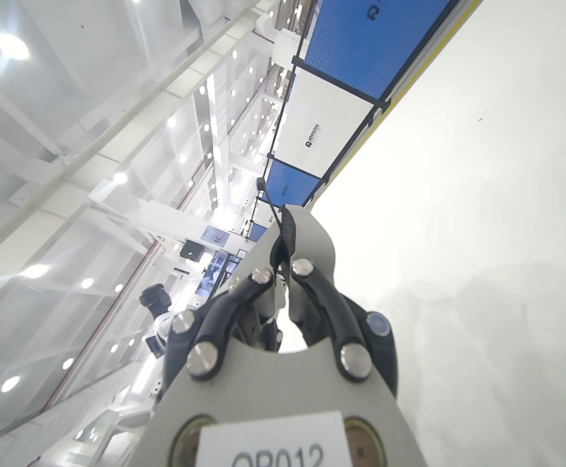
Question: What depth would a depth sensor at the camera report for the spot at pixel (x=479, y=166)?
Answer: about 0.18 m

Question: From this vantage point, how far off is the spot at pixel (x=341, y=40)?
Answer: about 1.73 m

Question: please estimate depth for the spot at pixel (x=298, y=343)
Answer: about 0.39 m

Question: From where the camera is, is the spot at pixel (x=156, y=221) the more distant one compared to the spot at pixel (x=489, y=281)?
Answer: yes

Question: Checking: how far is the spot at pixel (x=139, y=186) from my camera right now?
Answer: about 5.37 m

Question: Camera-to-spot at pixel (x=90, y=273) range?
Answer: about 4.97 m

